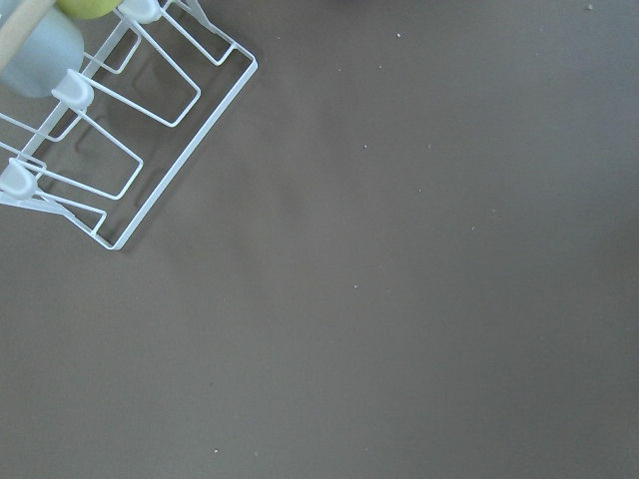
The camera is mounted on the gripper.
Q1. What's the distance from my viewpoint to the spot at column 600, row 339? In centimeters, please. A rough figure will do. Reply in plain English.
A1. Close to 42 centimeters.

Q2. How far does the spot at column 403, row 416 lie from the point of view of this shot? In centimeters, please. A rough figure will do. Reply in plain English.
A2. It's about 43 centimeters away.

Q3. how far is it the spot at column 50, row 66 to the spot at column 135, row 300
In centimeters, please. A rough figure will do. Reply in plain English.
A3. About 21 centimeters.

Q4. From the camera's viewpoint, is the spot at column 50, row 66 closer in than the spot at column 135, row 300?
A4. yes

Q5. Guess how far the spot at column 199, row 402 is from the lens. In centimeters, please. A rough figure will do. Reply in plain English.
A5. I'd say 44 centimeters.

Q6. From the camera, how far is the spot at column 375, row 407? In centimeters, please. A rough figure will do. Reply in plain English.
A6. Approximately 43 centimeters.

